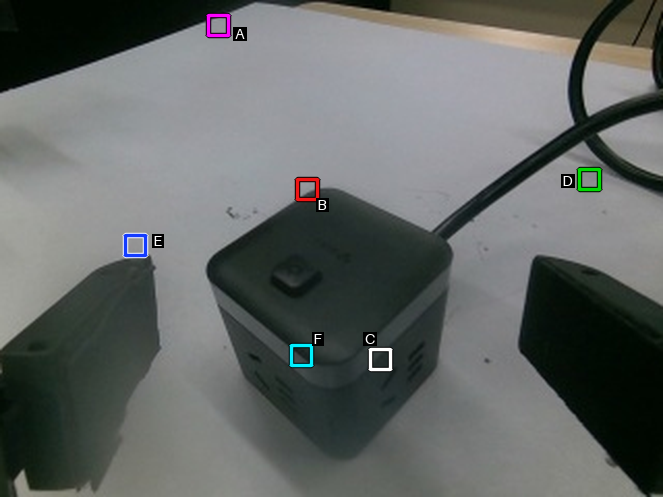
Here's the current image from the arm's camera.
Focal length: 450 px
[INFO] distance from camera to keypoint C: 125 mm.
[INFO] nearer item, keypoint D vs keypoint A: Keypoint D.
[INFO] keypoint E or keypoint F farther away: Keypoint E.
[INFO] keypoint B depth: 267 mm.
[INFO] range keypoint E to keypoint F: 161 mm.
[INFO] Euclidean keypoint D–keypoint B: 154 mm.
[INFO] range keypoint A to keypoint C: 542 mm.
